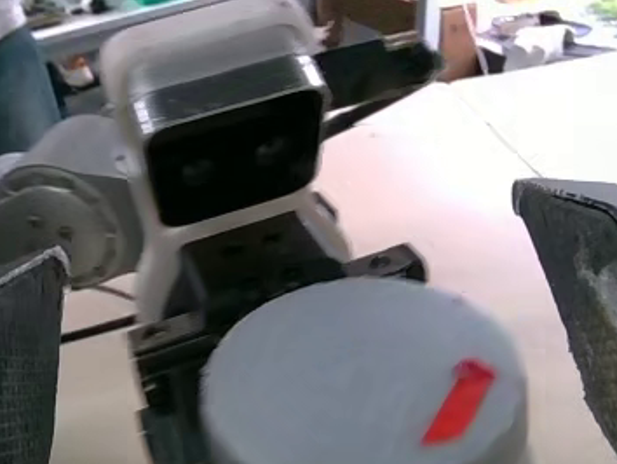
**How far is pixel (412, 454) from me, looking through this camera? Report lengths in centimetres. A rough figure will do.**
9 cm

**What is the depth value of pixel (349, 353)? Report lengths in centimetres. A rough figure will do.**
10 cm

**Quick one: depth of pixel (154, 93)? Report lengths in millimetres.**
139 mm

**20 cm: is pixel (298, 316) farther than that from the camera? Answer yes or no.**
No

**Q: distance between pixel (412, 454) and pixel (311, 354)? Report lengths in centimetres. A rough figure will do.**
2 cm

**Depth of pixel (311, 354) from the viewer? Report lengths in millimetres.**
100 mm

